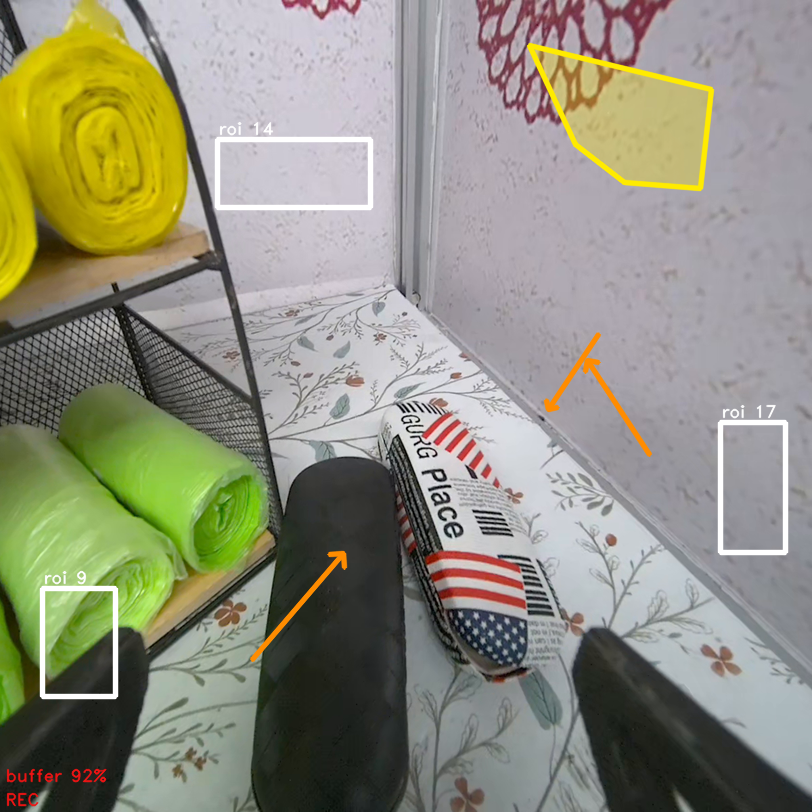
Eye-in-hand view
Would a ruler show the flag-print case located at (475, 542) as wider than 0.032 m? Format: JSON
{"value": true}
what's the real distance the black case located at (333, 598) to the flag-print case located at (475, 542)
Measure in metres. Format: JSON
{"value_m": 0.072}
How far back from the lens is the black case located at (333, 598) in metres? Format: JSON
{"value_m": 0.192}
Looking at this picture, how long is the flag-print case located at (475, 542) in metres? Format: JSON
{"value_m": 0.153}
